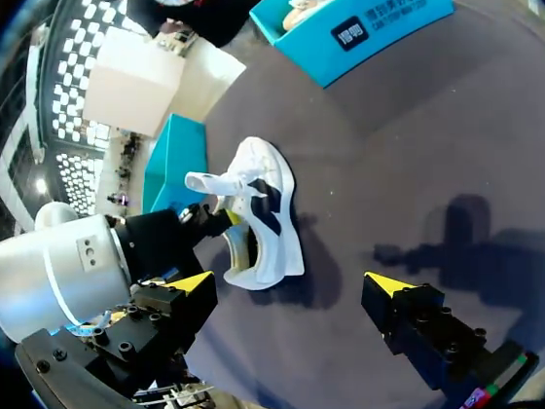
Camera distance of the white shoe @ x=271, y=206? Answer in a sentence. The white shoe @ x=271, y=206 is at a depth of 32.9 centimeters.
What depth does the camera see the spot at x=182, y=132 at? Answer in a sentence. The spot at x=182, y=132 is at a depth of 60.3 centimeters.
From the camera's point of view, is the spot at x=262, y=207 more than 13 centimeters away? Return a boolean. True
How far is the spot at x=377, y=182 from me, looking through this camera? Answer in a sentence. Measured from the camera, the spot at x=377, y=182 is 25.9 centimeters away.
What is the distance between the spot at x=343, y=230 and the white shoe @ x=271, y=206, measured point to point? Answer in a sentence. As the crow flies, the spot at x=343, y=230 to the white shoe @ x=271, y=206 is 11.9 centimeters.
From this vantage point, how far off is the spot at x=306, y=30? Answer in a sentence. The range from the camera to the spot at x=306, y=30 is 22.3 centimeters.
